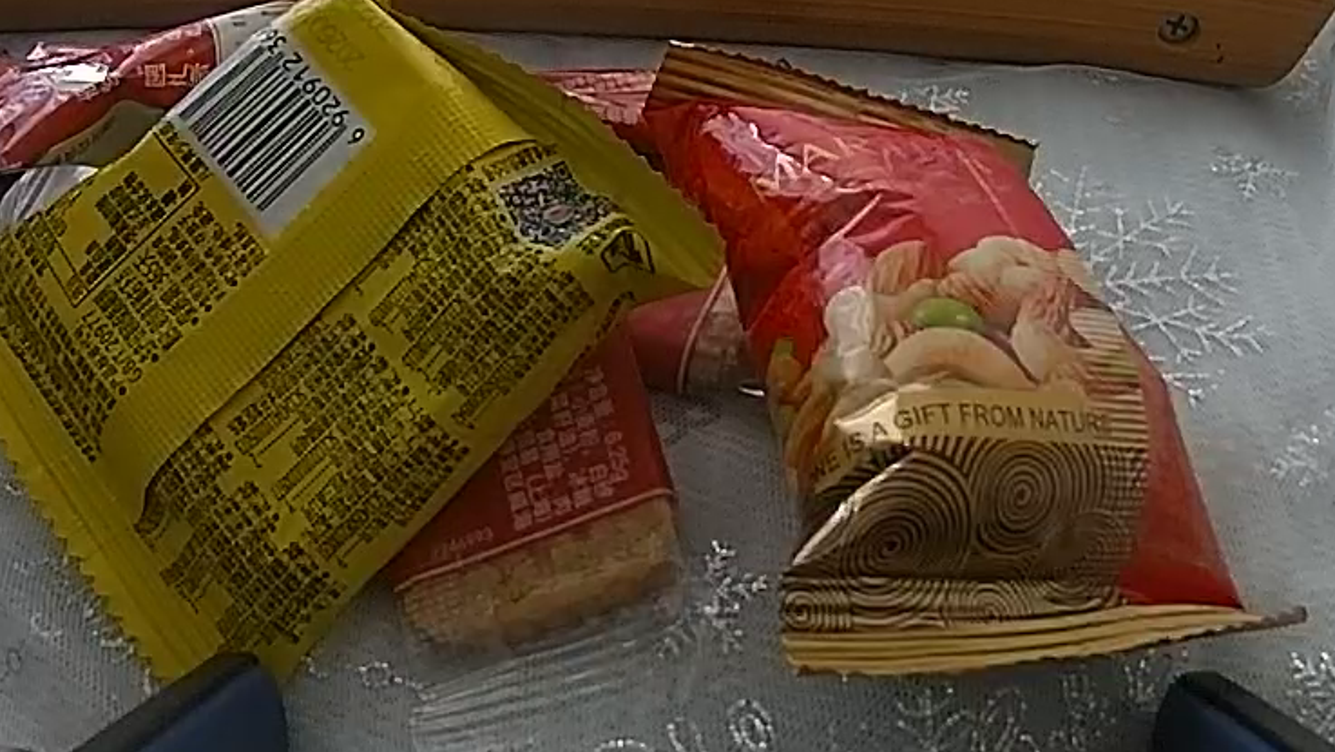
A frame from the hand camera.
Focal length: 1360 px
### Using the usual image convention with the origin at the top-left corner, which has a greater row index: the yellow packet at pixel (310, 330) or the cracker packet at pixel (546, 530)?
the cracker packet

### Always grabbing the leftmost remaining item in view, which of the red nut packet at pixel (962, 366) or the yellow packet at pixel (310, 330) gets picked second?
the red nut packet

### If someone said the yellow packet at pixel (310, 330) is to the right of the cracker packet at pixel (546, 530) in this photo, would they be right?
no

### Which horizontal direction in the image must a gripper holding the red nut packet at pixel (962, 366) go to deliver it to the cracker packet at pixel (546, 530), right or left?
left

